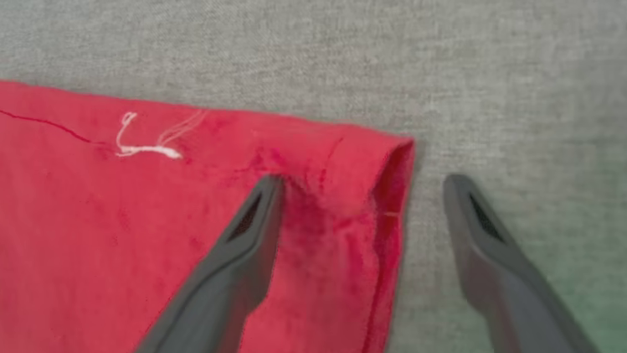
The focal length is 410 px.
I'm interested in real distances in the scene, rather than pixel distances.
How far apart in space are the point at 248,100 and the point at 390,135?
49 millimetres

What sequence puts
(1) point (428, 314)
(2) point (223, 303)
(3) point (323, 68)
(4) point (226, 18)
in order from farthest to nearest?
1. (4) point (226, 18)
2. (3) point (323, 68)
3. (1) point (428, 314)
4. (2) point (223, 303)

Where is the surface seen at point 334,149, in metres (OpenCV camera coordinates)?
(0.005, -0.007, 0.103)

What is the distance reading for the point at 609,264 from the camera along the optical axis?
82mm

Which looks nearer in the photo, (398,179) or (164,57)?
(398,179)

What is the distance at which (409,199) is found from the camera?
0.103 metres

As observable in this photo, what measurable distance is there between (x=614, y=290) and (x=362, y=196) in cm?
5.8

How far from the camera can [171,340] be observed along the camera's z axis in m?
0.068

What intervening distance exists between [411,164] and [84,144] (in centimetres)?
11.5

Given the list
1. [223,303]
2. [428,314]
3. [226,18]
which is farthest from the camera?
[226,18]

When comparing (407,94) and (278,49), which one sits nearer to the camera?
(407,94)

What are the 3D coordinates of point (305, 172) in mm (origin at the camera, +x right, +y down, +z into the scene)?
(-2, -1, 107)

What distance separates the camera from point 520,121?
94 millimetres

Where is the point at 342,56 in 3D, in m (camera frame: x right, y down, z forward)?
(0.009, -0.035, 0.118)

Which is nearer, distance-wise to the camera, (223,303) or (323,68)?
(223,303)

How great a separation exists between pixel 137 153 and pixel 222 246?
7.0 cm

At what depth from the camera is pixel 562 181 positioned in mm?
88

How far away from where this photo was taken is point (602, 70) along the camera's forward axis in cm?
8.8

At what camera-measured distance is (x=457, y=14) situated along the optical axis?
0.106 m

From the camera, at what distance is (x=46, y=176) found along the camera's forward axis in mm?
157

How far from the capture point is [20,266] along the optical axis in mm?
155

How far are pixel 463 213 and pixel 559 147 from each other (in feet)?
0.095

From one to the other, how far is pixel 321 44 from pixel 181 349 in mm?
89
